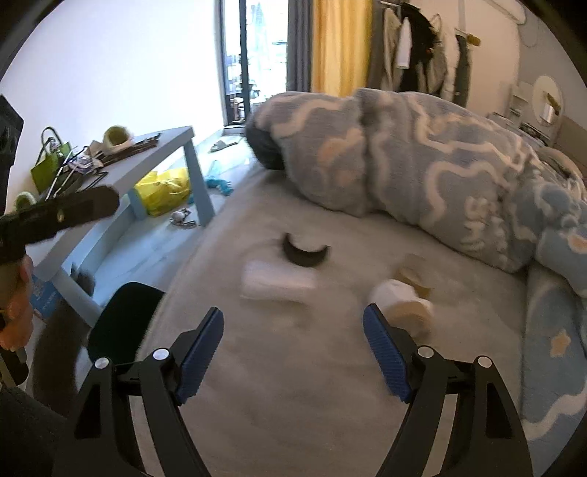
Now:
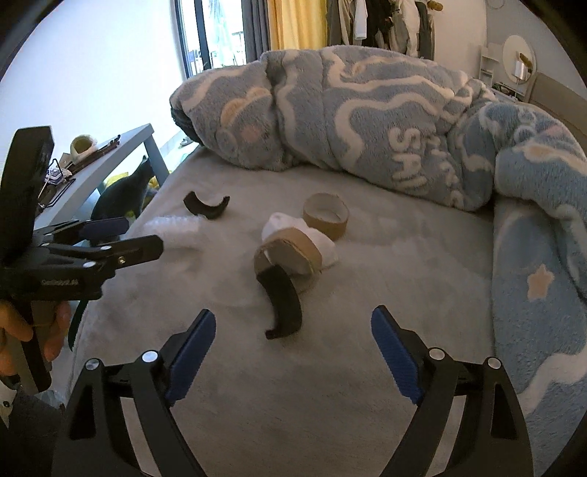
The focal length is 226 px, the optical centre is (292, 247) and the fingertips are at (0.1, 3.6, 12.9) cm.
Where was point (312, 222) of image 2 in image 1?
[417, 288]
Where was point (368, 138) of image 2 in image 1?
[449, 204]
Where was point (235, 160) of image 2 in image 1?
[317, 198]
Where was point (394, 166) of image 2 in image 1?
[464, 232]
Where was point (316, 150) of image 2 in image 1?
[401, 206]
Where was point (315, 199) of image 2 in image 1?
[407, 260]
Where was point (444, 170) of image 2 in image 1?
[498, 237]
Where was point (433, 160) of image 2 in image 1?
[492, 227]
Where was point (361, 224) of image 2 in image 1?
[438, 285]
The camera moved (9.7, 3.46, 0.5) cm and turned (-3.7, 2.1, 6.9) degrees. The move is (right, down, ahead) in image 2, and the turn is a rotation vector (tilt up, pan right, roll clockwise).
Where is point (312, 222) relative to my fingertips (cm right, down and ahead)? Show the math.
Same point in image 1: (417, 288)
Lens distortion: too large to triangulate
Depth ~ 21.2 cm
Right of the camera = (x - centre x) * depth / focal length = (312 - 292) * 21.2 / 226 = 1.9 cm
Down from the camera = (y - centre y) * depth / focal length = (222 - 247) * 21.2 / 226 = -2.3 cm
From the fingertips = (right, down, depth) - fingertips = (1.9, -2.3, 21.2) - (0.1, 3.6, 12.9) = (1.8, -5.9, 8.3) cm
Between the fingers? no
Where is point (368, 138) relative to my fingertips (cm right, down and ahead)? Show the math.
Same point in image 1: (449, 204)
Lens distortion: too large to triangulate
Depth ~ 23.6 cm
Right of the camera ~ 9.1 cm
Down from the camera ~ -13.0 cm
From the fingertips = (right, down, depth) - fingertips = (9.1, -13.0, 23.6) - (0.1, 3.6, 12.9) = (9.0, -16.6, 10.7) cm
Between the fingers? no
